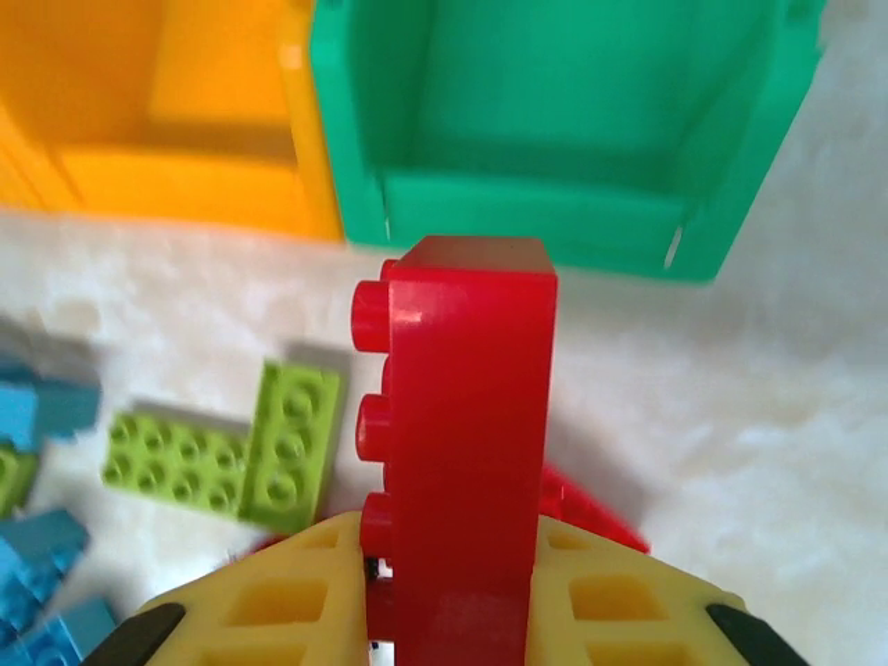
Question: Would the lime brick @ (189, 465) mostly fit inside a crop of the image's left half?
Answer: yes

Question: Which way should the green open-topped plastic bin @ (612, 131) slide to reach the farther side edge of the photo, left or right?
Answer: left

